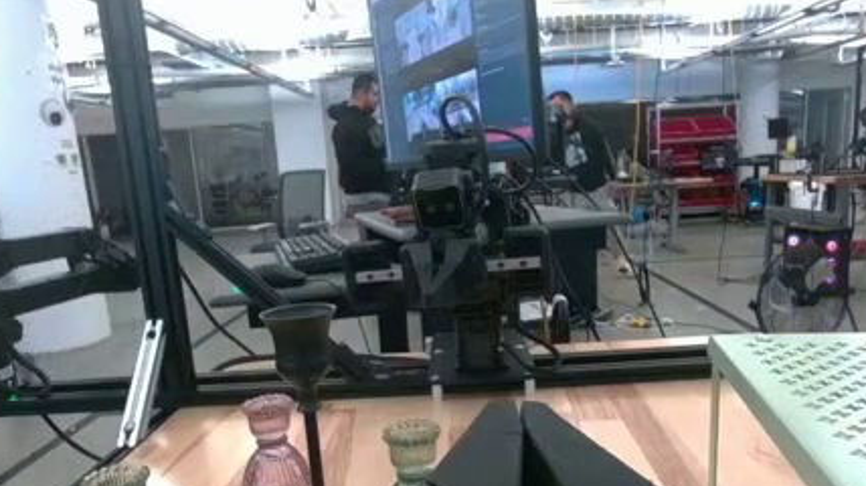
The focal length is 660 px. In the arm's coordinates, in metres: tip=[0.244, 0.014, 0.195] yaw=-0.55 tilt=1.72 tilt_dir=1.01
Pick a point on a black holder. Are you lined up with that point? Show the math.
Black holder: at (296, 322)
Where the gripper would land if lowered vertically: below the picture
Gap right in the picture: about -0.078 m
Gap up in the picture: about 0.158 m
Picture right, in the arm's axes = (cos(yaw), sin(yaw)) = (cos(-0.55), sin(-0.55)) = (0.853, -0.523)
Picture up, in the arm's axes = (-sin(yaw), cos(yaw)) = (0.523, 0.853)
Move = gap right * picture right + gap up * picture up = -0.078 * (0.853, -0.523) + 0.158 * (0.523, 0.853) = (0.016, 0.176) m
New position = tip + move = (0.244, 0.014) + (0.016, 0.176) = (0.260, 0.190) m
Distance to move = sqrt(0.016^2 + 0.176^2) = 0.177 m
Lined up (within 0.02 m)? 0.177 >= 0.02, so no
